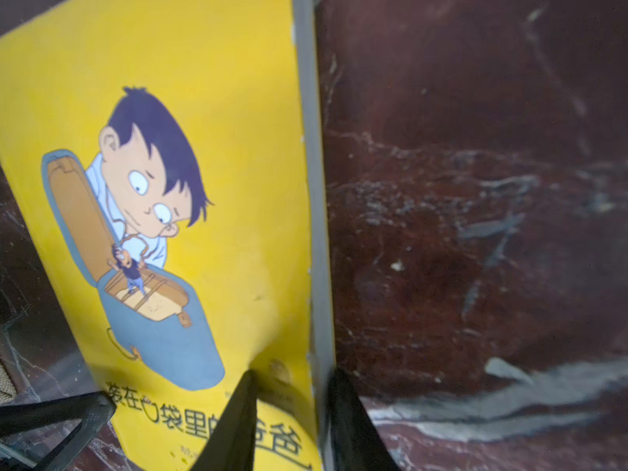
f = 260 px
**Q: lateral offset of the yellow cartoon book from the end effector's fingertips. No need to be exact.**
42 mm to the left

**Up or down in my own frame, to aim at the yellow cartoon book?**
up

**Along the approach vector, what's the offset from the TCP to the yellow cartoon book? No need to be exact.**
about 19 mm

